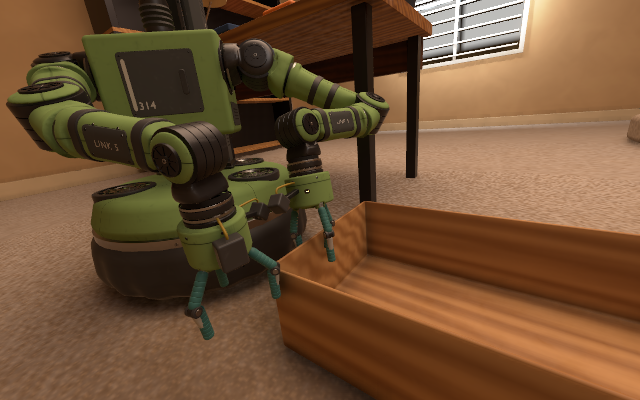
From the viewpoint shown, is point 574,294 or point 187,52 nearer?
point 574,294

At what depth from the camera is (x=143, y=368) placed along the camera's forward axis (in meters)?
0.437

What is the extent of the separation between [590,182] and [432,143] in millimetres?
1597

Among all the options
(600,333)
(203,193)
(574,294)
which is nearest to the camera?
(203,193)

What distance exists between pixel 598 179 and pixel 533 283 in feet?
3.477

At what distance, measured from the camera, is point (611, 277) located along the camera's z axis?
429 mm

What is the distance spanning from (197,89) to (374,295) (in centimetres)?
60.5

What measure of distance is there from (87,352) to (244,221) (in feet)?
1.464

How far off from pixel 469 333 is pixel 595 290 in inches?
9.15

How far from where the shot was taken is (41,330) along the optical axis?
0.548 metres

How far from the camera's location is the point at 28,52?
1.898 m

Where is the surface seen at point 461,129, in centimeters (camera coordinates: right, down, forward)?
(200.2, -99.8, 367.0)

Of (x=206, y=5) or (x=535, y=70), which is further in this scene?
(x=535, y=70)

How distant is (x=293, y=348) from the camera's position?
43.6cm

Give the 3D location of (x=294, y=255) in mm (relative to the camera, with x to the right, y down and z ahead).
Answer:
(-44, 96, 448)

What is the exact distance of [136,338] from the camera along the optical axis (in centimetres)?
50.2

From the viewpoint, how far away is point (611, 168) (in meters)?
1.270

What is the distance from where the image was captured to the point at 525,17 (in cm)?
320.9

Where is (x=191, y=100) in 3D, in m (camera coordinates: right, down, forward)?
(-0.297, -0.230, 0.599)

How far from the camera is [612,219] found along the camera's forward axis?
0.781 m

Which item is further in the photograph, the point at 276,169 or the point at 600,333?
the point at 276,169

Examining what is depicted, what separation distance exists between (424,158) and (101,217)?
188.4cm

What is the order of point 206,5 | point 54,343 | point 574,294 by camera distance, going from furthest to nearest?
point 206,5 → point 54,343 → point 574,294
